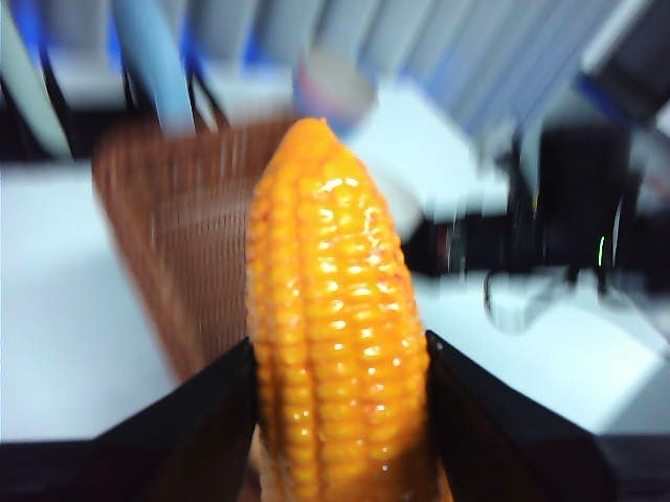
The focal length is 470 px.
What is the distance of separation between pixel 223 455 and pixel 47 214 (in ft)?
1.711

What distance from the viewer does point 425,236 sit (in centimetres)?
34.0

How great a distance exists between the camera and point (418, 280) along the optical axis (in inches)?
13.79

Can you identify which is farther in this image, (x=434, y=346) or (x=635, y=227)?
(x=635, y=227)

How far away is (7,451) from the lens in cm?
5.6

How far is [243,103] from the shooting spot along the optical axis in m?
0.795

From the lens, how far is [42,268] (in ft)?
1.569

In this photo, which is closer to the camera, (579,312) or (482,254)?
(482,254)

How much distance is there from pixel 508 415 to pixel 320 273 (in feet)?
0.152

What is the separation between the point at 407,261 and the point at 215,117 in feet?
1.471

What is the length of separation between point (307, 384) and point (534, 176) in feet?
0.842

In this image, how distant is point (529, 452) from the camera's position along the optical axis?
73 mm

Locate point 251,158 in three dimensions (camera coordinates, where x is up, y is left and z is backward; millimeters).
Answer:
(88, 85, -446)

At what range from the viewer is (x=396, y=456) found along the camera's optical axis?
0.101m

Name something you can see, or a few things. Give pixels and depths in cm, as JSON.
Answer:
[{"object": "corn", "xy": [335, 335], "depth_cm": 10.2}]

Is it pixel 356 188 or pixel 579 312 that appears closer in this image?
pixel 356 188

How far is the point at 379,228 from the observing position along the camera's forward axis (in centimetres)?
11.1

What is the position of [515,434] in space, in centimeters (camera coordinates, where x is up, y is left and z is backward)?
(-3.0, -2.9, -7.9)
